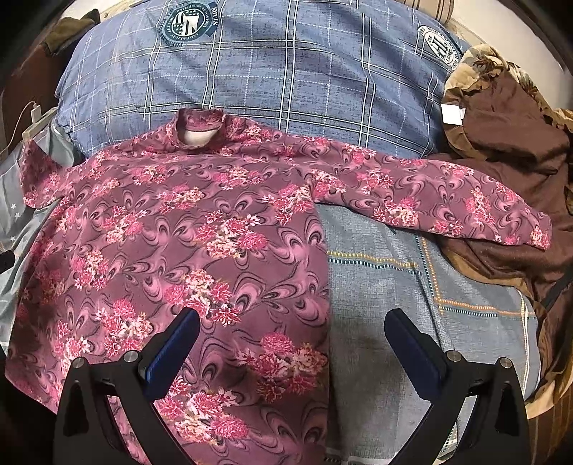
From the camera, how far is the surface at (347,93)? 329 mm
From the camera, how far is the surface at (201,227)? 234 mm
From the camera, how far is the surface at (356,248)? 242 mm
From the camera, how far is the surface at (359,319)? 191 mm
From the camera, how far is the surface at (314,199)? 284 mm
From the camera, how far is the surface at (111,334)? 144 mm
